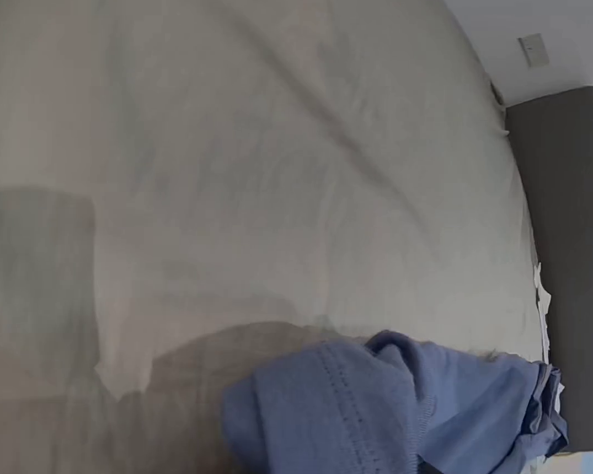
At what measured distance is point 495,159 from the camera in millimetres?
614

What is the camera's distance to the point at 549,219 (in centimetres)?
88.9

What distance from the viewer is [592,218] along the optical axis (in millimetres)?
757

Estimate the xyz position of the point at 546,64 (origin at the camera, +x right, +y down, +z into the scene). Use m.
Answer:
(0.986, -0.828, 0.946)

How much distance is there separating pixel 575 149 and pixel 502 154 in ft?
1.865

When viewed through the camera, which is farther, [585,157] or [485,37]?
[485,37]

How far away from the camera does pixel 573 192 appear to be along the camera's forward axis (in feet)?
2.764

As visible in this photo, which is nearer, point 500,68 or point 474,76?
point 474,76

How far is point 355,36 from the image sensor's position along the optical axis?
22.7cm

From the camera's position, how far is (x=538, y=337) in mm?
548

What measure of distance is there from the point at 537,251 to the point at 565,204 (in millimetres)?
221

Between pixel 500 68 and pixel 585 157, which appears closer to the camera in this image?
pixel 585 157

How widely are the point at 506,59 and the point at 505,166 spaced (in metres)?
0.716

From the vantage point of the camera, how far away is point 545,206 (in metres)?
0.919

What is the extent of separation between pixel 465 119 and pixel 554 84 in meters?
1.134

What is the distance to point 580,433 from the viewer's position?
1.709ft

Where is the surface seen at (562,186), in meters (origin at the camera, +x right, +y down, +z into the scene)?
(0.971, -0.250, 0.890)

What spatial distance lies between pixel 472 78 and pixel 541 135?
0.633 m

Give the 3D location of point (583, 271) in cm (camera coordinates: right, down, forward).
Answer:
(92.4, 6.8, 72.2)

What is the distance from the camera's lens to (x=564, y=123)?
3.167 ft

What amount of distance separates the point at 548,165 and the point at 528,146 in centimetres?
14.5
